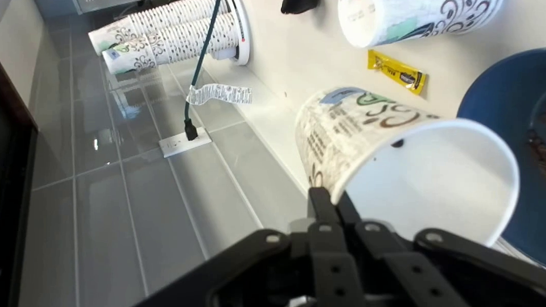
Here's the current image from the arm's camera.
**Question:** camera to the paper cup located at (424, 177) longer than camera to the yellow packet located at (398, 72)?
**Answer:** No.

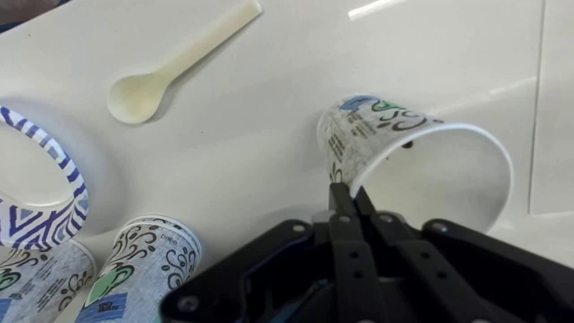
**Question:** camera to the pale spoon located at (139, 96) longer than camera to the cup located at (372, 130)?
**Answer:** Yes.

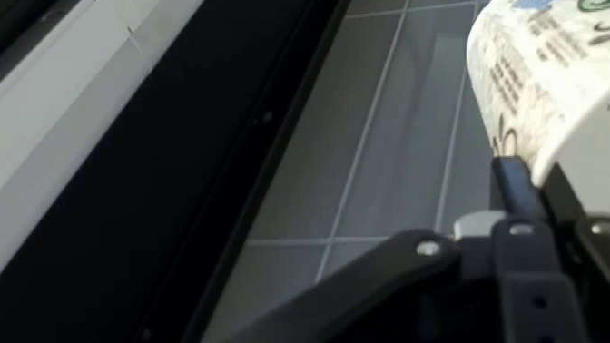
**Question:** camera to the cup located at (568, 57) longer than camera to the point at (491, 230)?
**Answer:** Yes.

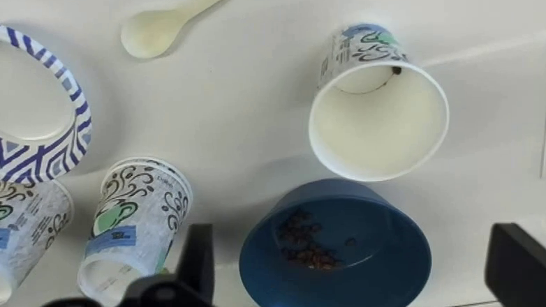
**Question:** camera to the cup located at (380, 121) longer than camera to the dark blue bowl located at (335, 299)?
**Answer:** No.

